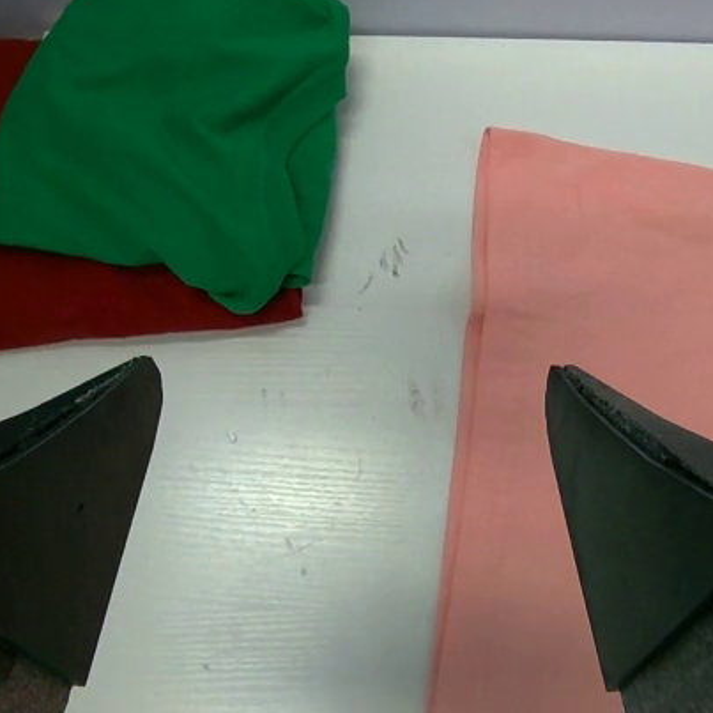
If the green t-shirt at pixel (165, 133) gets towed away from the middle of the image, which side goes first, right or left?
left
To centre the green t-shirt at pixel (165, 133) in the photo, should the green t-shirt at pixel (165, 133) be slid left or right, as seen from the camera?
right
